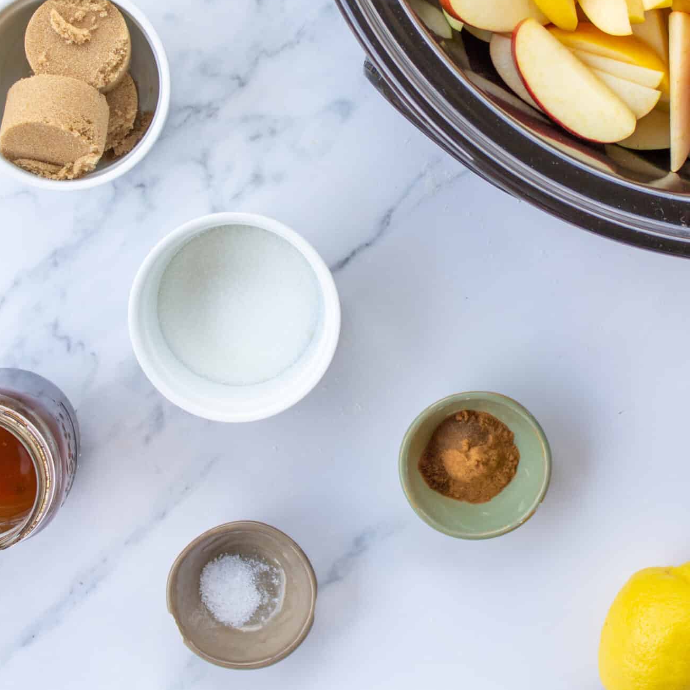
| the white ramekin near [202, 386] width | 95mm. |
